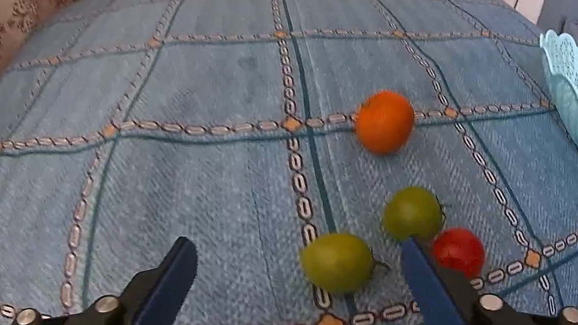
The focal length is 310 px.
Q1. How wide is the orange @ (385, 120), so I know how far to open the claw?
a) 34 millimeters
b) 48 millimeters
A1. a

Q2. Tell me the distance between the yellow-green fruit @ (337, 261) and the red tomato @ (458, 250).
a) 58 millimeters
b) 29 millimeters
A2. a

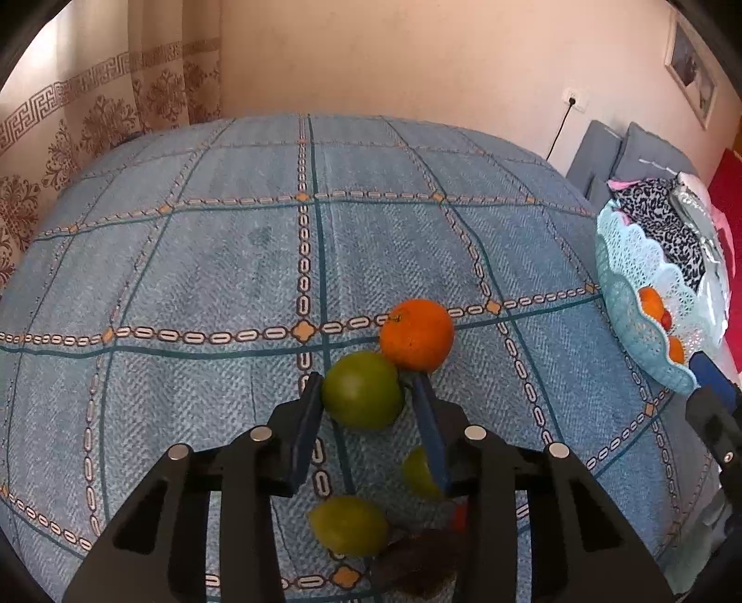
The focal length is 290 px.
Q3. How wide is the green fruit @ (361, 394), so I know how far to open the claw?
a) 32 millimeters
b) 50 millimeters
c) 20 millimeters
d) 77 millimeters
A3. a

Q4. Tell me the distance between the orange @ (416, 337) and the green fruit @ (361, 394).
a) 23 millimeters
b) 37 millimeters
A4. b

